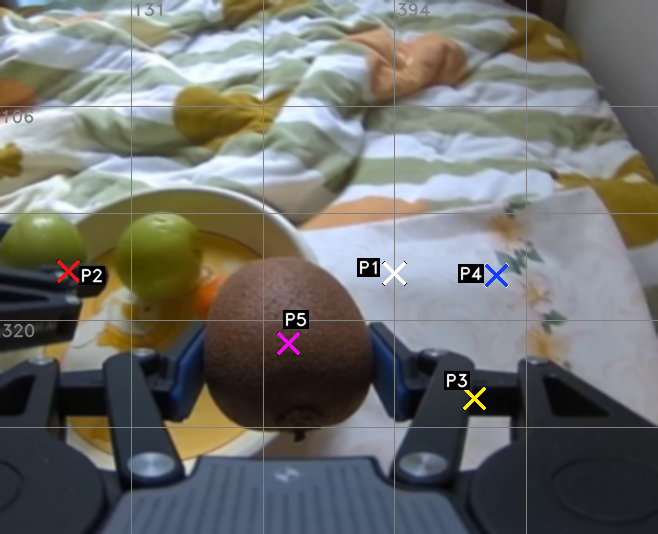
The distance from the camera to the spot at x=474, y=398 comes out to 3.7 inches.
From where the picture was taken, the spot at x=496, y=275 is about 11.6 inches away.
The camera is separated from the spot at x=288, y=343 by 4.2 inches.
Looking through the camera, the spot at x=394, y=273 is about 11.8 inches away.
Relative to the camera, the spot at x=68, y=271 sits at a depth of 7.9 inches.
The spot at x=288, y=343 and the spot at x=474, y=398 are 1.7 inches apart.
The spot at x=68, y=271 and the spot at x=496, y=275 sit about 10.1 inches from each other.
